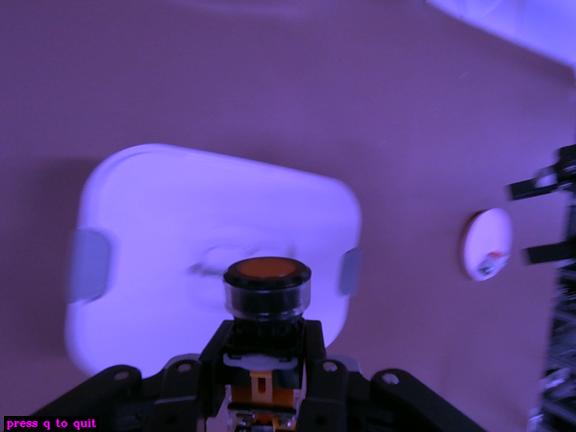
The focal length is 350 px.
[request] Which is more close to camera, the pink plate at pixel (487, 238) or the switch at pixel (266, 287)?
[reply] the switch
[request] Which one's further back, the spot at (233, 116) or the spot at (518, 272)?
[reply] the spot at (518, 272)
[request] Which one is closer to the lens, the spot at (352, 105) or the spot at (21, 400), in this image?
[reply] the spot at (21, 400)
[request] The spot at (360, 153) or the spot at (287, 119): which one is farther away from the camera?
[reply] the spot at (360, 153)
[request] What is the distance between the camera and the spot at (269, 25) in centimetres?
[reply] 52.8 centimeters
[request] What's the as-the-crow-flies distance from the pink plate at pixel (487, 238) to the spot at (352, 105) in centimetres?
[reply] 53.5 centimeters
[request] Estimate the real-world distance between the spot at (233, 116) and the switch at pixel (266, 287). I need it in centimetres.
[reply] 43.6 centimeters
